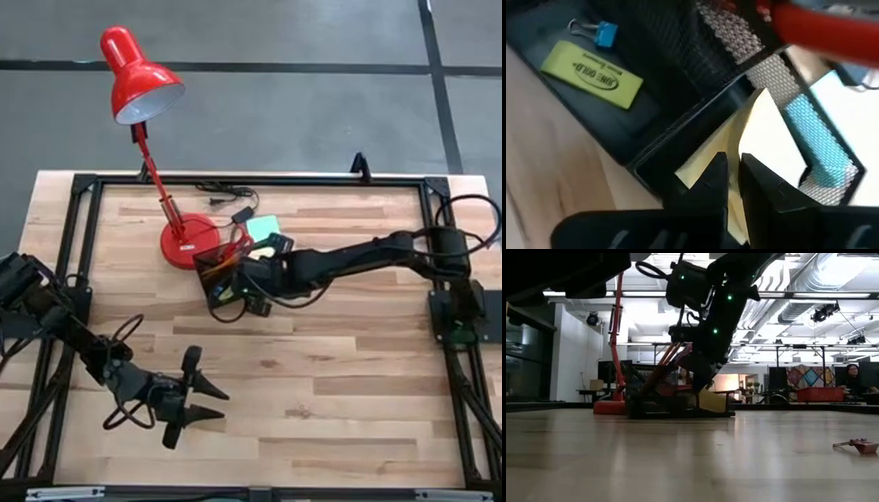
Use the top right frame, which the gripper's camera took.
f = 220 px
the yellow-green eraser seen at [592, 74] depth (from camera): 0.124 meters
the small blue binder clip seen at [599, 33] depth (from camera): 0.130 meters
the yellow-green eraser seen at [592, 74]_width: 0.021 meters
